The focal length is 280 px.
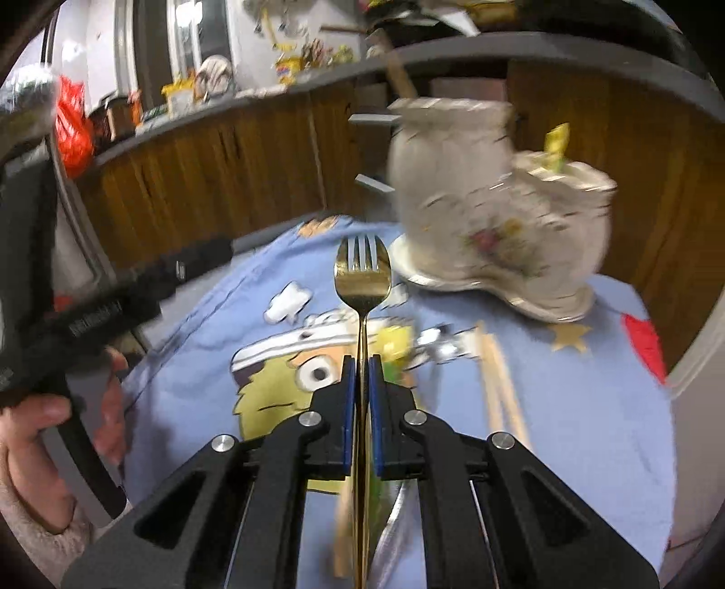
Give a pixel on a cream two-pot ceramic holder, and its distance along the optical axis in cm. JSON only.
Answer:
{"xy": [476, 213], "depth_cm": 16.5}

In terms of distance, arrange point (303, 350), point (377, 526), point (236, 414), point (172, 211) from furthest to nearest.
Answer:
point (172, 211) > point (303, 350) > point (236, 414) > point (377, 526)

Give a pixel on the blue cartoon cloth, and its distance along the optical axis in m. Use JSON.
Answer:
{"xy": [567, 399], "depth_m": 0.138}

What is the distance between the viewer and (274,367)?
190 millimetres

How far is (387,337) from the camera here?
0.189 meters

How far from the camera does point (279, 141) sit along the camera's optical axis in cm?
112.9

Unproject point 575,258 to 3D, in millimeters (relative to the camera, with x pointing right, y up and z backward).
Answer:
(138, 25, -138)

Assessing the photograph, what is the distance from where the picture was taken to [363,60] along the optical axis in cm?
57.0

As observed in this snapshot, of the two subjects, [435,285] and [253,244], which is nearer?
[435,285]

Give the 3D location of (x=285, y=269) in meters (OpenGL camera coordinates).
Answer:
(-0.075, 0.028, -0.275)

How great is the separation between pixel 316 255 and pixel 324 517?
0.780 feet

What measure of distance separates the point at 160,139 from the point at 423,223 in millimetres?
1290

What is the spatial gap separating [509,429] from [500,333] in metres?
0.078

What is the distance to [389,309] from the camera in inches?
8.89

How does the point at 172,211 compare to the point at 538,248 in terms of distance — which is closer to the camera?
the point at 538,248

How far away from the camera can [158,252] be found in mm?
1120

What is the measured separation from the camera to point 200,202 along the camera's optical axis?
1.110 meters

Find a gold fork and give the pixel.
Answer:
(363,272)

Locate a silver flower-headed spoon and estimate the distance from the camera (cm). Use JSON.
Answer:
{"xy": [442, 342], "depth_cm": 19.3}

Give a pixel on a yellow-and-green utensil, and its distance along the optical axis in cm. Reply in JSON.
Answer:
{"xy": [394, 345], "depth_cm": 18.3}

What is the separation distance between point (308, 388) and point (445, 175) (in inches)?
6.41

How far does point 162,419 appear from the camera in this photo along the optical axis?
152mm
